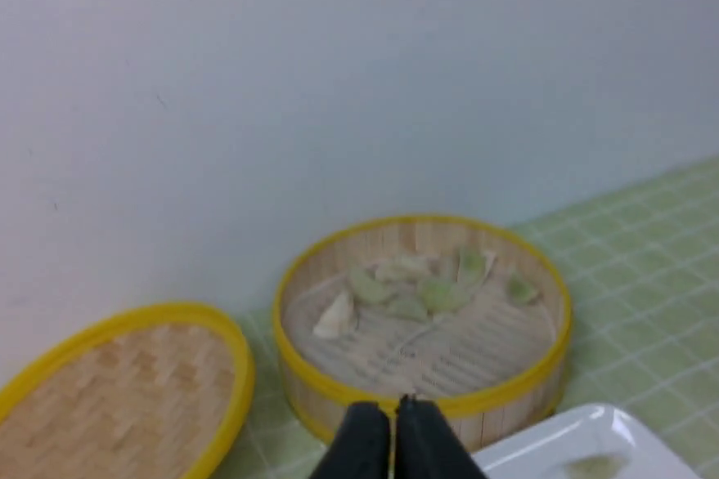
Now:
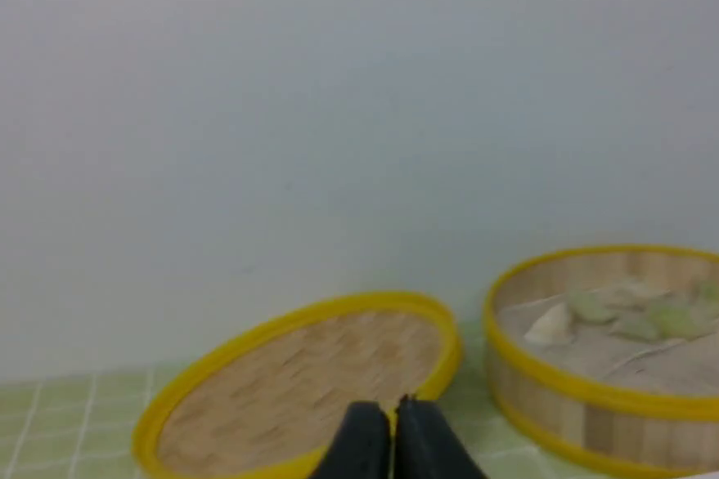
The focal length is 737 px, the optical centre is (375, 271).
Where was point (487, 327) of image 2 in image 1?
[275, 340]
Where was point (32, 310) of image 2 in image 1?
out of view
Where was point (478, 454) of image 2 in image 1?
[280, 462]
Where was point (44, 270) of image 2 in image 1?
out of view
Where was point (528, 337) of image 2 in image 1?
[317, 332]
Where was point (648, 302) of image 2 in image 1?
[417, 278]
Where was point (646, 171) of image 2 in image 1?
[405, 151]
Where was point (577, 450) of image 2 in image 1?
hidden
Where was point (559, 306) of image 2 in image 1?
[343, 296]
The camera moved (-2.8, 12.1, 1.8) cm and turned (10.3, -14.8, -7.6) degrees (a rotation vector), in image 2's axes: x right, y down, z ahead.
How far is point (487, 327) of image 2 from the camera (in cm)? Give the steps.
Same point in image 1: (275, 340)
Lens distortion: small
Corrected for the turn = (275, 340) rotated by (-10.3, 14.8, 7.6) degrees = (449, 476)
Shift in y = 476 - 327 = 149 px
Pixels from centre = 476 - 271 = 205 px
Depth = (focal length × move down - pixels from centre × move ahead) / shift = (737 × 12.1 - 205 × 1.8) / 149 = (8917.7 - 369) / 149 = 8548.7 / 149 = 57.4 cm
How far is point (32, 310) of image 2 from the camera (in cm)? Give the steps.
Same point in image 1: out of view, so can't triangulate
Depth by eye ≈ 64.6 cm
